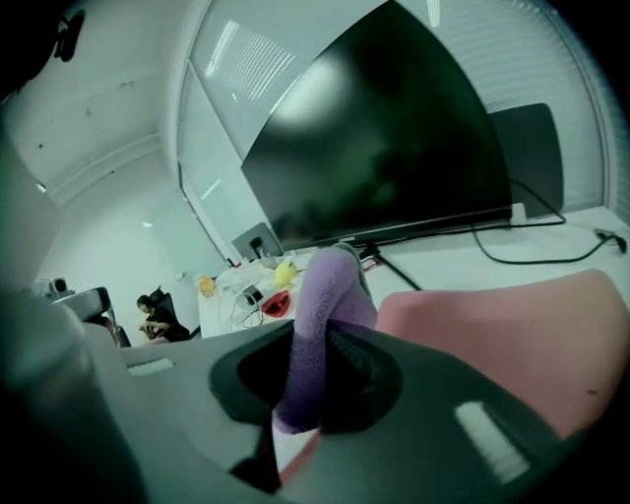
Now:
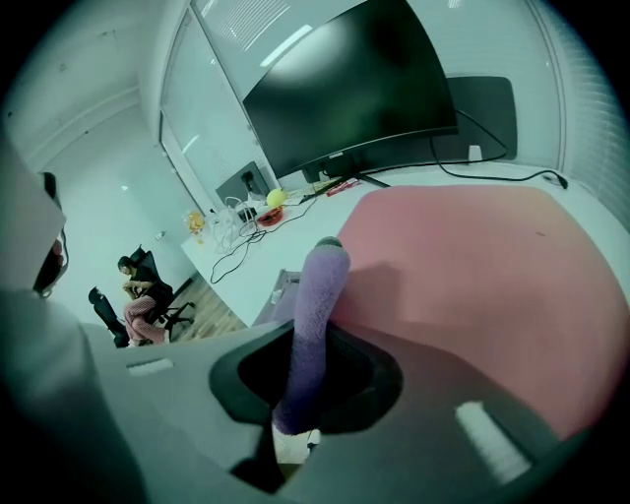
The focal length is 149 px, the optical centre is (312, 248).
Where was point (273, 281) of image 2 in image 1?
hidden
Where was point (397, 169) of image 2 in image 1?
[424, 240]
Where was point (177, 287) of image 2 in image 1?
[193, 330]
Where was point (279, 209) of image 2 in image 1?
[286, 292]
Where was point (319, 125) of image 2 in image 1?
[324, 201]
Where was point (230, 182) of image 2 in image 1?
[244, 237]
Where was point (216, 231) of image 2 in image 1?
[225, 301]
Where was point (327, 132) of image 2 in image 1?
[334, 210]
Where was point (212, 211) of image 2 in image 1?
[229, 260]
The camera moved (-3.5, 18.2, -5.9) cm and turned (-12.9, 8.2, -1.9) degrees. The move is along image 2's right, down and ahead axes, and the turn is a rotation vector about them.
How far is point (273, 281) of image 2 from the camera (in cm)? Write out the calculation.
Match in image 1: hidden, so can't triangulate
Estimated depth ≈ 26.0 cm
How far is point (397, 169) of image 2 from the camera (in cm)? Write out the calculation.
Match in image 1: (424, 240)
Lens distortion: too large to triangulate
Estimated depth ≈ 45.6 cm
